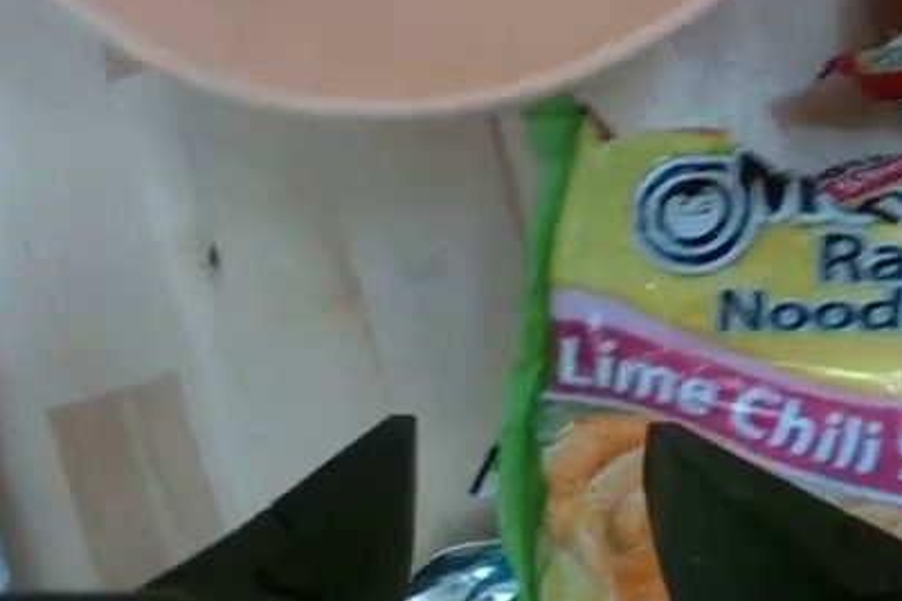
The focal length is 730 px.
1. Seen from the wrist camera, if a straight sideways move brings the gripper against the ramen soup packet near (898, 318), which side of the ramen soup packet near (898, 318), left or right, gets touched?
left
2. Which side of the image, left or right, is nearer to the ramen soup packet near (898, 318)?
right
